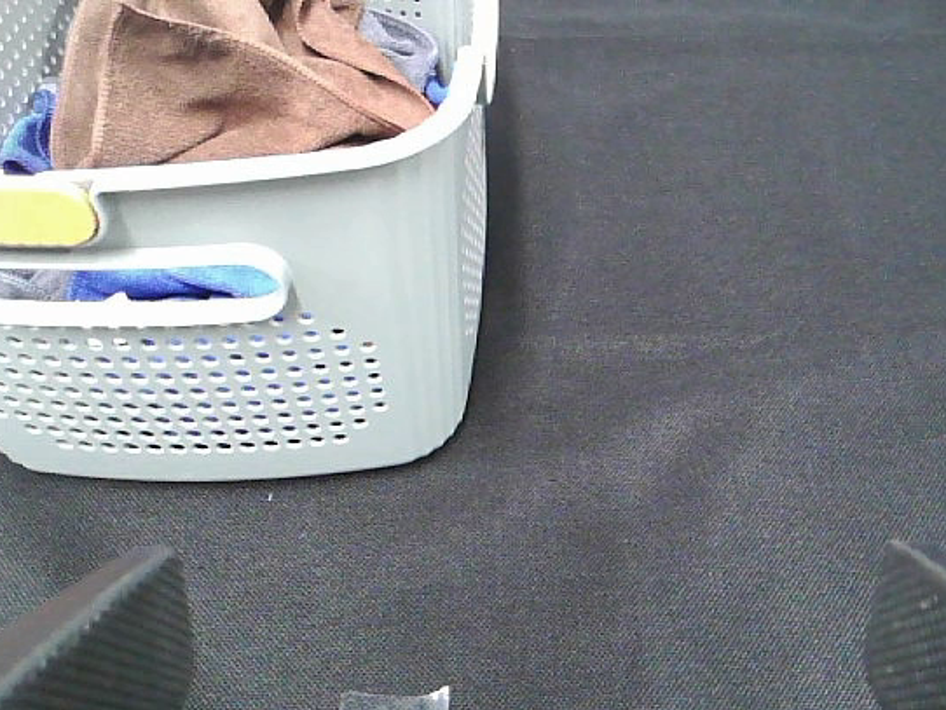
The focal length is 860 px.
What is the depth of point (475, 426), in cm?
44.2
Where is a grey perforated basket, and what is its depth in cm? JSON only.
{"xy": [292, 386], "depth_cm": 35.8}
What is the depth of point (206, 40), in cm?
43.5
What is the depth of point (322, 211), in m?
0.287
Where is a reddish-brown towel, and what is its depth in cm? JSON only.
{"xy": [222, 79], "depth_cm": 44.5}
